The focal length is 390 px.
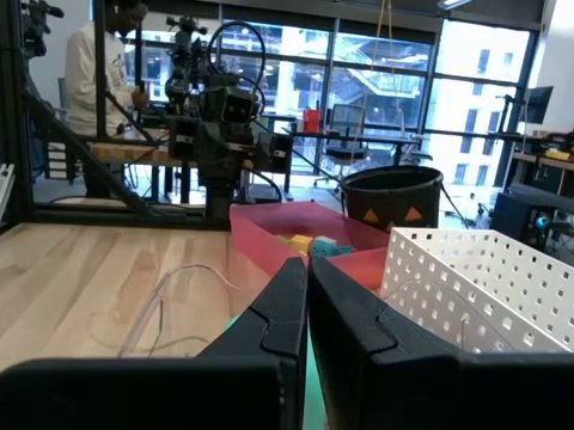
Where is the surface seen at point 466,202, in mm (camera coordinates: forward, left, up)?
(3998, -1822, 128)

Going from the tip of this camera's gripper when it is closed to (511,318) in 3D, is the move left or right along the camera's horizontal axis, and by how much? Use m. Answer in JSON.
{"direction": "right", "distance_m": 0.154}

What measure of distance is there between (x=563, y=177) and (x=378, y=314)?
146.98 inches

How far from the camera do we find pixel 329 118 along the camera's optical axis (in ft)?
13.53

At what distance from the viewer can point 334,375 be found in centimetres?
8.0

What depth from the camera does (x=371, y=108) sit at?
4.45 meters

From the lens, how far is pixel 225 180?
73.6 centimetres

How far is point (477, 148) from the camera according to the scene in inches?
176.90

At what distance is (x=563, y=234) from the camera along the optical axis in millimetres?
3089

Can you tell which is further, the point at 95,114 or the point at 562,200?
the point at 562,200

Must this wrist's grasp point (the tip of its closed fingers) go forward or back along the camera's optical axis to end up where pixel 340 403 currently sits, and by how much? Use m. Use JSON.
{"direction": "back", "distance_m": 0.034}

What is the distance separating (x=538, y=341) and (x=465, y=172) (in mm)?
4718

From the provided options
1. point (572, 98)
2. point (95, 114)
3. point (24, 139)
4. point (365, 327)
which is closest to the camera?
point (365, 327)

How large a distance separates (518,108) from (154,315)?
488.3cm

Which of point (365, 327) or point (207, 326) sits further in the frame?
point (207, 326)

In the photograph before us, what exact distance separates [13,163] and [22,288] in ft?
0.98

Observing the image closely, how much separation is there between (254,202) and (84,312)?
40.7 centimetres

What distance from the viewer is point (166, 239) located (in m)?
0.69

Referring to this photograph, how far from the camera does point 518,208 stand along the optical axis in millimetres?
3104

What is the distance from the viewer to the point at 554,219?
10.246ft

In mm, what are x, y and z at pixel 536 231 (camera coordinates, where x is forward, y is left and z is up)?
(3035, -1917, -124)

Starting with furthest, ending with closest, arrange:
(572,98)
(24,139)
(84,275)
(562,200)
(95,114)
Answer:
(572,98)
(562,200)
(95,114)
(24,139)
(84,275)

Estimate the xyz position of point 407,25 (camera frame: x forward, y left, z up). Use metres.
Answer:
(4.294, -1.318, 2.083)

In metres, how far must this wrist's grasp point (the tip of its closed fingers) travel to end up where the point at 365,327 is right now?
0.04

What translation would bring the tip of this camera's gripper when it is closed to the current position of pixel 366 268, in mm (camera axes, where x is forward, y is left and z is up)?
(436, -102, -55)

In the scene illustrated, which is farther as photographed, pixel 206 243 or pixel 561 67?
pixel 561 67

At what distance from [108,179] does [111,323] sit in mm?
363
